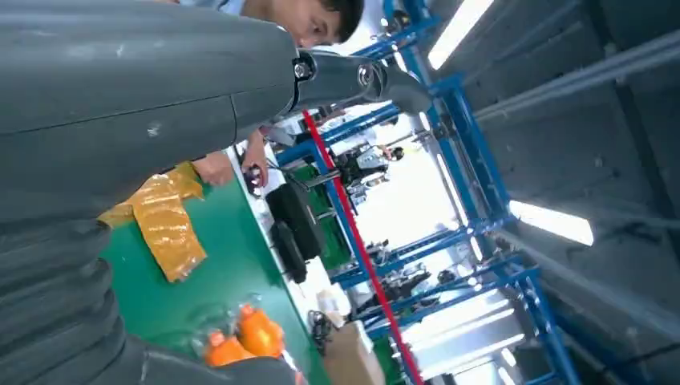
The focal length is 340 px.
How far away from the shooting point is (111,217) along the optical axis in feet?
1.483

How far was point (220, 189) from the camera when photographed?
0.811m
